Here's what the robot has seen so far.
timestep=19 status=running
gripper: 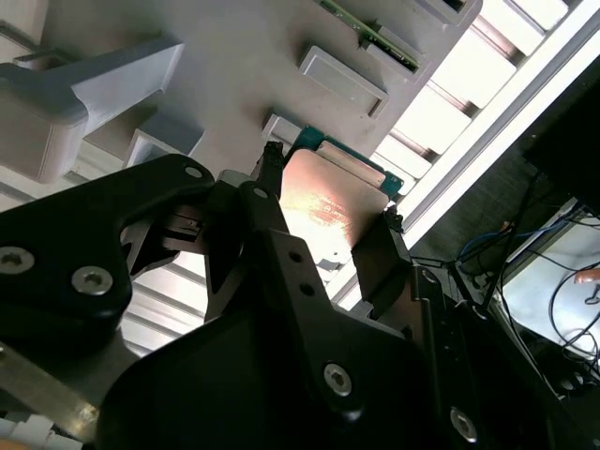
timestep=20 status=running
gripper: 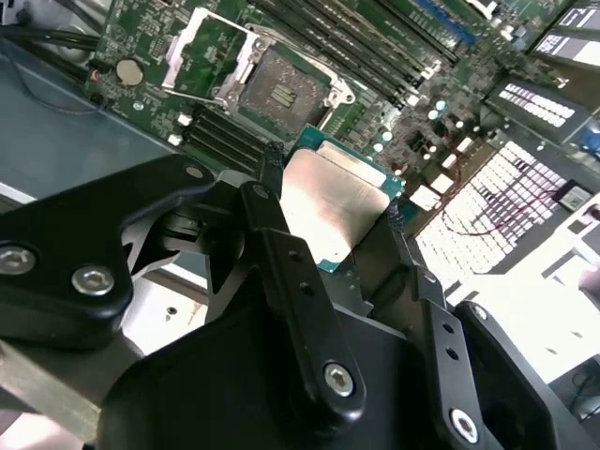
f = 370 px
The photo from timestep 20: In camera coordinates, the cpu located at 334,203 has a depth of 14.3 cm.
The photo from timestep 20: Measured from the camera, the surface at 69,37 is 29.4 cm away.
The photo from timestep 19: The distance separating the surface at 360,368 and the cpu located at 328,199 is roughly 9.0 cm.
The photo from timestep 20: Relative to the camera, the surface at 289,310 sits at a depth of 7.1 cm.
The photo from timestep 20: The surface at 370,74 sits 29.8 cm from the camera.
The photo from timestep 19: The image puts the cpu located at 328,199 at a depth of 14.9 cm.
